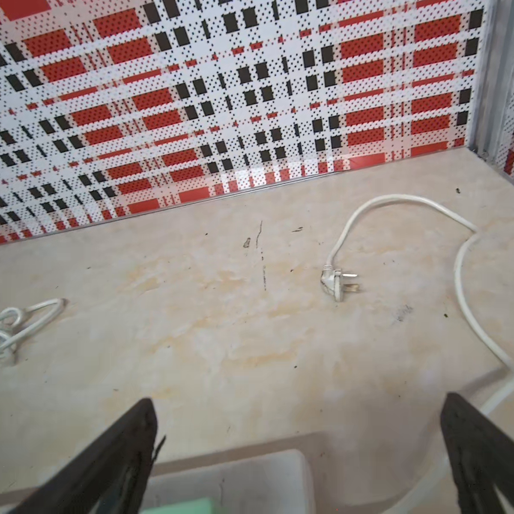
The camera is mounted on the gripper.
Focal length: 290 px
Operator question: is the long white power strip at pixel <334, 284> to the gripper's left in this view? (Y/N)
N.
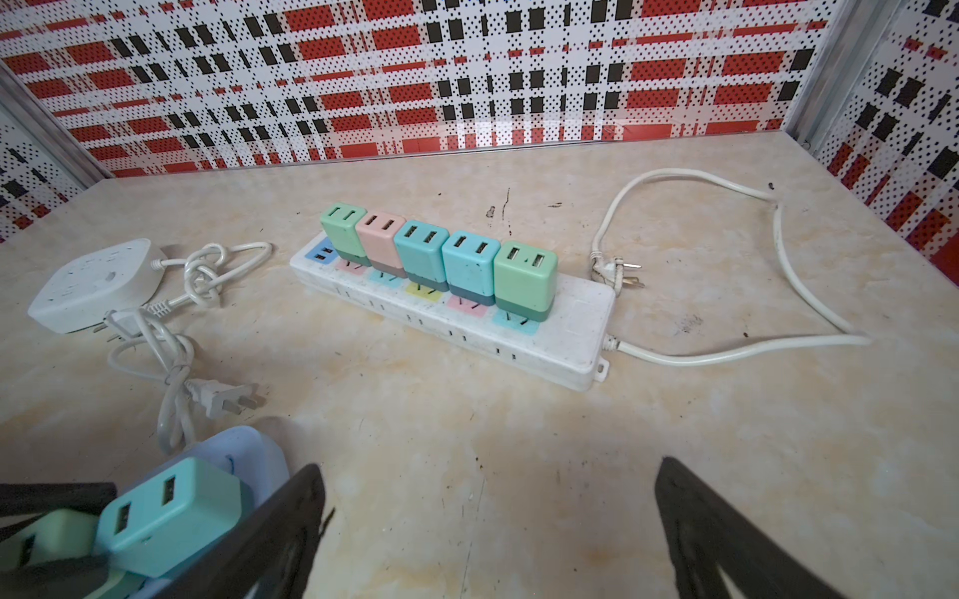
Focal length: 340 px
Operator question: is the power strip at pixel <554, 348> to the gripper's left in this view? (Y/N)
N.
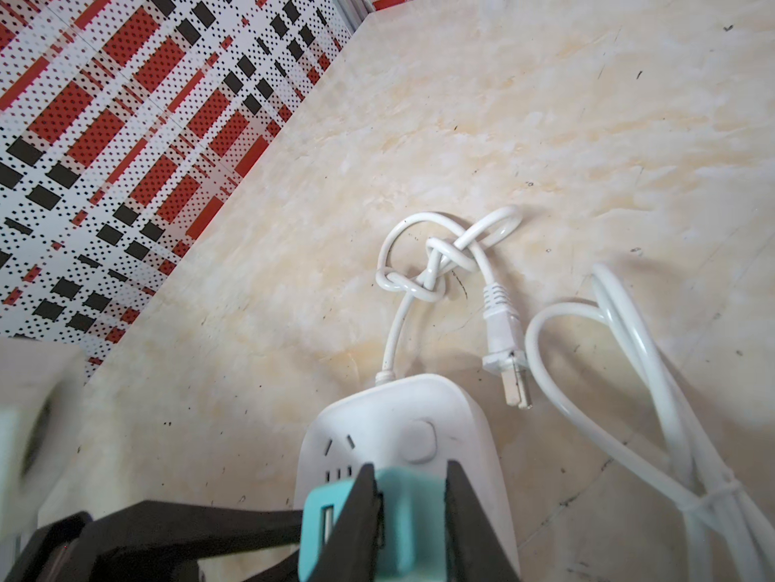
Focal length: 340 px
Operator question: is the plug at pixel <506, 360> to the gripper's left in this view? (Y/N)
N.
